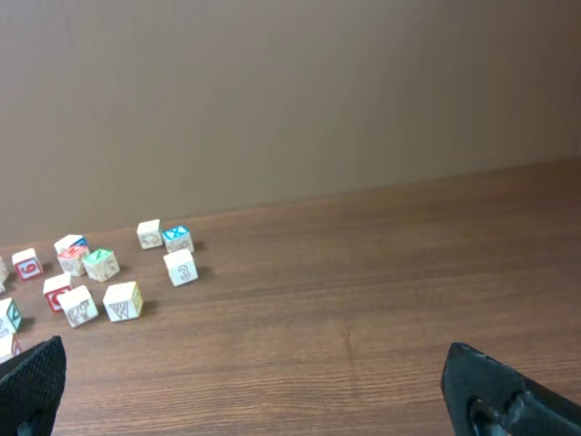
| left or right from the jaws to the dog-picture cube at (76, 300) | Left. |
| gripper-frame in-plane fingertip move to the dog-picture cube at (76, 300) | Left 192mm / down 185mm. |
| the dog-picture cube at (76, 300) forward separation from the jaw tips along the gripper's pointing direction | 271mm. |
